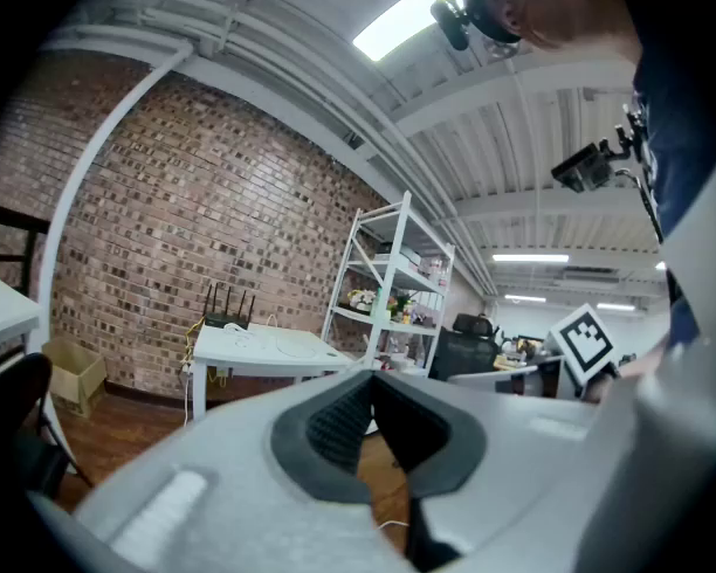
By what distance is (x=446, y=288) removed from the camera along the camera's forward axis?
1.646 metres

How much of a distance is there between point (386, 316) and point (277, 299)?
0.822m

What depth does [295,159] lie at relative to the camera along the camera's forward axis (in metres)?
1.189

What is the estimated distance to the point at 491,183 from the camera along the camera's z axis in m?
1.624

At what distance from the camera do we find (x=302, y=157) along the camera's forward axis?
1221mm

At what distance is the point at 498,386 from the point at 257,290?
4.377 ft

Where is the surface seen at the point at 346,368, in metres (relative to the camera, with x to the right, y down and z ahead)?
(-0.065, 0.474, 0.956)

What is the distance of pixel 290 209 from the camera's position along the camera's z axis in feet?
4.066

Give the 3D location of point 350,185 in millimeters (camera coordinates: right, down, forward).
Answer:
(-76, -965, 1538)

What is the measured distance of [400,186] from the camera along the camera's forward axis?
196.0 centimetres

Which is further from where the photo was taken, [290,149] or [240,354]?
[290,149]

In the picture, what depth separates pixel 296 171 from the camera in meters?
1.214

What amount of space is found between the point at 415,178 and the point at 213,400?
8.490 feet

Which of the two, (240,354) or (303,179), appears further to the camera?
(303,179)

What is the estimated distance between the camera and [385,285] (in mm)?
1089

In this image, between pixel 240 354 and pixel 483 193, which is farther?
pixel 483 193

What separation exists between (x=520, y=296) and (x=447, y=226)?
3.340m
